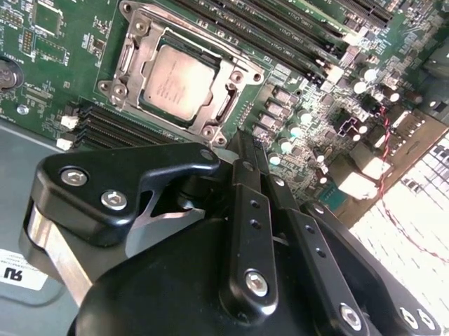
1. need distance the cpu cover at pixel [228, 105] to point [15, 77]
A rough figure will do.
15 cm
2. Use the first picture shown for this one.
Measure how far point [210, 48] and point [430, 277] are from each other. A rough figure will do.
19 cm
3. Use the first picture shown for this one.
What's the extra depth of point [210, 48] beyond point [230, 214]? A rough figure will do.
10 cm
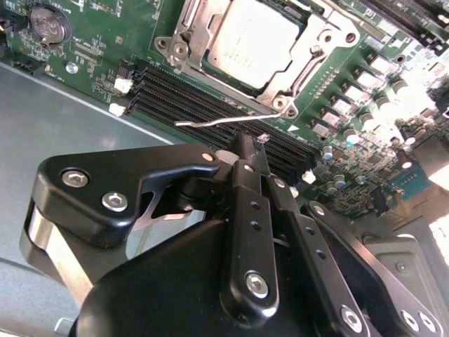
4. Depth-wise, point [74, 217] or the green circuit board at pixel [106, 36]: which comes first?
point [74, 217]
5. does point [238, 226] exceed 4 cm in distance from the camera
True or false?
true
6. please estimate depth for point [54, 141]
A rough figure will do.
17 cm
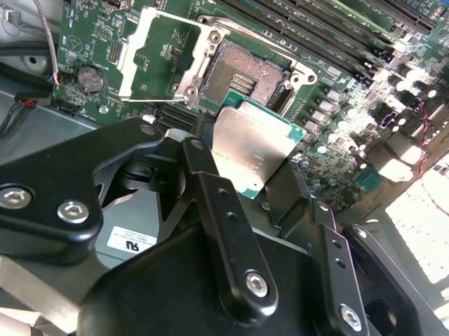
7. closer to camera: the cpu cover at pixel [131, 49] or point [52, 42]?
the cpu cover at pixel [131, 49]
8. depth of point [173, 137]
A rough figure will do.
12 cm
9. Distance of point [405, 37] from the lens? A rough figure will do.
20 cm
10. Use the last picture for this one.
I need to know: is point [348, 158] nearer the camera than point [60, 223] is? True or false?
false
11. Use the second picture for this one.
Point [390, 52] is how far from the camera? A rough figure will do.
15 cm
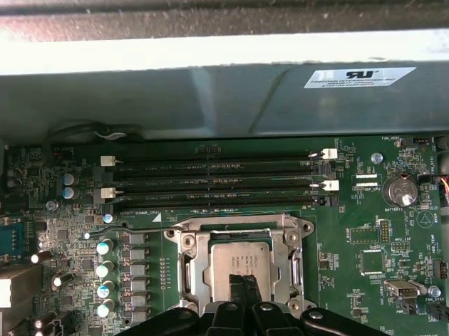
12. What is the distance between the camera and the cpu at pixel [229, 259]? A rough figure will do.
18 cm
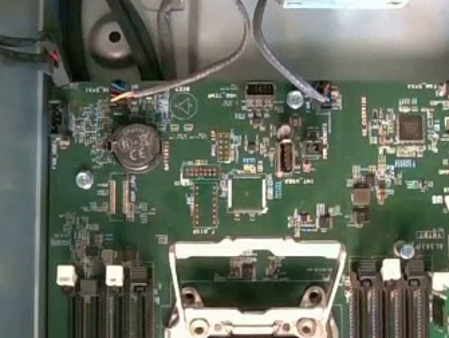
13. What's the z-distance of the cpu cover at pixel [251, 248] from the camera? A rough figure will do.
23 cm
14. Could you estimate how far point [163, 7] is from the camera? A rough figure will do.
25 cm
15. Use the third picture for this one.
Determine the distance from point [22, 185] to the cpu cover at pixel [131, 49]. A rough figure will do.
13 cm
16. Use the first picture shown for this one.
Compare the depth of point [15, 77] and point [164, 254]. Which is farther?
point [15, 77]
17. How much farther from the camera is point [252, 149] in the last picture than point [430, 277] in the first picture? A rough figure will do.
9 cm
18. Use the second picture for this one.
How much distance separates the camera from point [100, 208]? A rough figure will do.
7 cm
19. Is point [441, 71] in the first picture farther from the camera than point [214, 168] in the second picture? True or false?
true
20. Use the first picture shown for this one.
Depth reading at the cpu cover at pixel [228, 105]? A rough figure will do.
20 cm
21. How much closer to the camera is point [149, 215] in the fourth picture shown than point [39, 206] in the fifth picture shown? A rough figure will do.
4 cm
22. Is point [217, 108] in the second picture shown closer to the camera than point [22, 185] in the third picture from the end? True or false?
false
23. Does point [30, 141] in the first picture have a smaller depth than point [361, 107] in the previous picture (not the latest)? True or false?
false
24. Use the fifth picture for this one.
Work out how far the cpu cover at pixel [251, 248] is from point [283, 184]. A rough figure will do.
3 cm
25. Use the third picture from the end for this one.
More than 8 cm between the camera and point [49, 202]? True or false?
false
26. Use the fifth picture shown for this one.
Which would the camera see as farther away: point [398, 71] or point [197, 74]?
point [398, 71]
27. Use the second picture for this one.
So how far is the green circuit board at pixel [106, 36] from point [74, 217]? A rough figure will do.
14 cm
